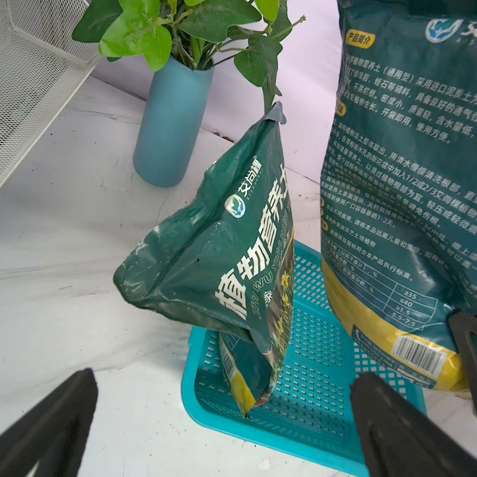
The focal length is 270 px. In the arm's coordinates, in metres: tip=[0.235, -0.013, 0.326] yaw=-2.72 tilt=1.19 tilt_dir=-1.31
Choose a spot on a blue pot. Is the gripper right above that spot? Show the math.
Blue pot: pixel (172, 120)
Spot straight below the gripper: (133, 445)
Gap right in the image ≈ -0.042 m, after correcting for the viewing angle (in raw pixels, the point is right of the landing spot)
Gap up in the image ≈ 0.344 m
Image right, in the arm's axes = (cos(yaw), sin(yaw)) = (cos(-2.72), sin(-2.72)) = (-0.912, -0.409)
Image up, in the arm's axes = (-sin(yaw), cos(yaw)) = (0.409, -0.912)
Move = gap right × image right + gap up × image up = -0.042 × (-0.912, -0.409) + 0.344 × (0.409, -0.912) = (0.179, -0.297) m
Target = tip + move = (0.235, -0.013) + (0.179, -0.297) = (0.414, -0.310) m
Distance to move = √(0.179² + (-0.297)²) = 0.347 m
Lined up (within 0.02 m)? 0.347 ≥ 0.02, so no
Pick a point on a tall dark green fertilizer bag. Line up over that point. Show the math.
Tall dark green fertilizer bag: pixel (469, 187)
Spot straight below the gripper: (133, 445)
Gap right in the image ≈ 0.147 m
Gap up in the image ≈ 0.110 m
Image right, in the arm's axes = (cos(yaw), sin(yaw)) = (cos(-2.72), sin(-2.72)) = (-0.912, -0.409)
Image up, in the arm's axes = (-sin(yaw), cos(yaw)) = (0.409, -0.912)
Move = gap right × image right + gap up × image up = 0.147 × (-0.912, -0.409) + 0.110 × (0.409, -0.912) = (-0.089, -0.160) m
Target = tip + move = (0.235, -0.013) + (-0.089, -0.160) = (0.146, -0.173) m
Distance to move = √((-0.089)² + (-0.160)²) = 0.183 m
Lined up to begin with (within 0.02 m)? 0.183 ≥ 0.02, so no
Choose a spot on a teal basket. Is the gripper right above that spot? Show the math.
Teal basket: pixel (302, 424)
Spot straight below the gripper: (133, 445)
Gap right in the image ≈ 0.223 m
Gap up in the image ≈ 0.025 m
Image right, in the arm's axes = (cos(yaw), sin(yaw)) = (cos(-2.72), sin(-2.72)) = (-0.912, -0.409)
Image up, in the arm's axes = (-sin(yaw), cos(yaw)) = (0.409, -0.912)
Move = gap right × image right + gap up × image up = 0.223 × (-0.912, -0.409) + 0.025 × (0.409, -0.912) = (-0.193, -0.114) m
Target = tip + move = (0.235, -0.013) + (-0.193, -0.114) = (0.042, -0.127) m
Distance to move = √((-0.193)² + (-0.114)²) = 0.224 m
Lined up (within 0.02 m)? 0.224 ≥ 0.02, so no
